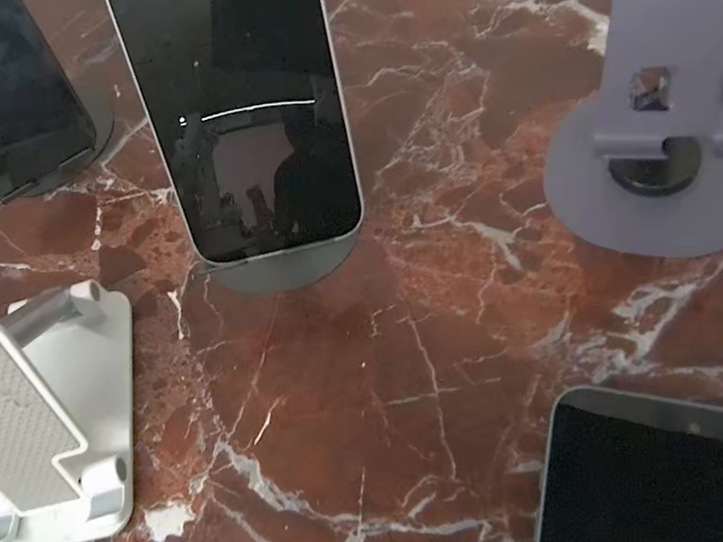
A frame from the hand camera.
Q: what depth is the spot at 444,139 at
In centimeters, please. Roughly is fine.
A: about 32 centimeters
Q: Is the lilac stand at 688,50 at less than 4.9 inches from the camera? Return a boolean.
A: false
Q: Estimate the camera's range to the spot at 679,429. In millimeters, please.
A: about 226 millimeters
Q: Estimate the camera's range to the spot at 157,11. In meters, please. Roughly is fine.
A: about 0.21 meters
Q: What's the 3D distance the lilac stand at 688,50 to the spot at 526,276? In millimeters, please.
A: about 93 millimeters
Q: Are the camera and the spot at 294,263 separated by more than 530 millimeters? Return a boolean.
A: false
